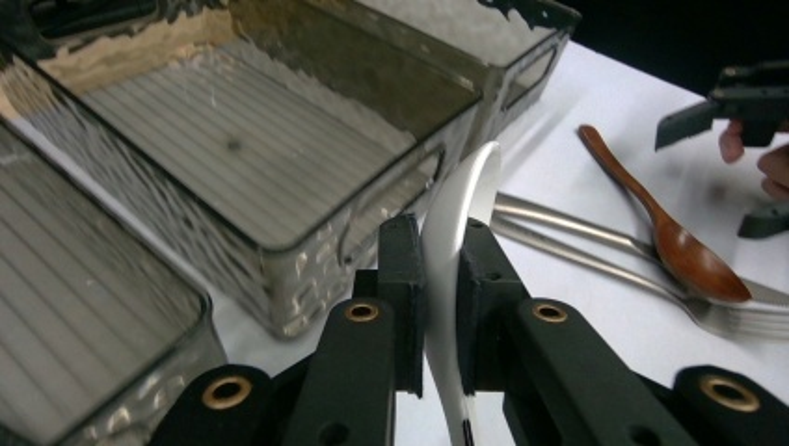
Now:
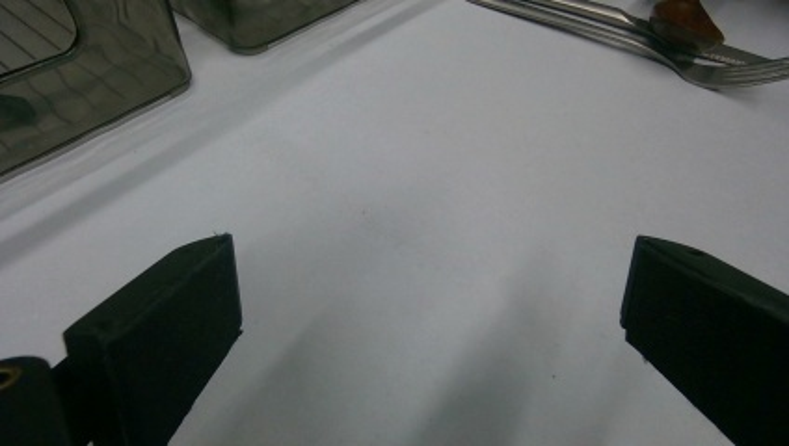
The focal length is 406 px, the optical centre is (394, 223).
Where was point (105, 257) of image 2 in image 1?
out of view
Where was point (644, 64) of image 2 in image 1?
[659, 301]
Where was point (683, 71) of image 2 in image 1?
[696, 311]
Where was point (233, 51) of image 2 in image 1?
[274, 335]
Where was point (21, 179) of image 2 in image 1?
out of view
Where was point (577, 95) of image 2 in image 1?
hidden
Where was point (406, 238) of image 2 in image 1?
out of view
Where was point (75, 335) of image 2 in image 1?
on the gripper
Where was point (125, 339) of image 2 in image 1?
on the gripper
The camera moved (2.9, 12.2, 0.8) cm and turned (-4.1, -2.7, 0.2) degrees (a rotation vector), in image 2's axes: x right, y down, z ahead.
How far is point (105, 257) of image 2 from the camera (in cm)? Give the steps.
In image 1: out of view, so can't triangulate
Depth ≈ 12.5 cm
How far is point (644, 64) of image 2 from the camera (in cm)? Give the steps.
In image 1: (659, 301)
Lens distortion: small
Corrected for the turn = (659, 301) rotated by (4.1, 2.7, -0.2) degrees = (684, 272)
Disparity in y = 272 - 64 = 208 px
Pixels from centre = 272 - 223 = 49 px
Depth = (focal length * move down - pixels from centre * move ahead) / disparity = (406 * 12.2 - 49 * 0.8) / 208 = (4953.2 - 39.2) / 208 = 4914 / 208 = 23.6 cm
